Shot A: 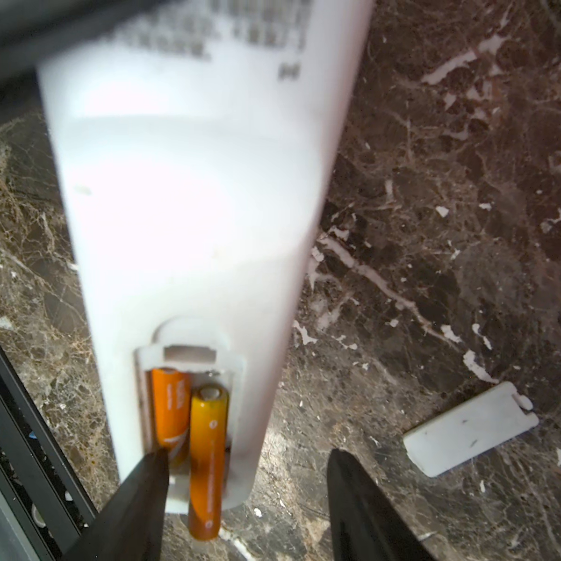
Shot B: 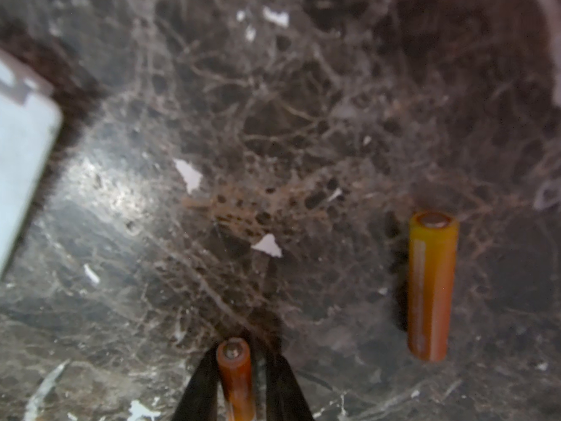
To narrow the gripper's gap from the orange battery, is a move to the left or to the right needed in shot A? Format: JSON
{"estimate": "left"}
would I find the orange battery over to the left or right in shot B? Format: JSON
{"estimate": "right"}
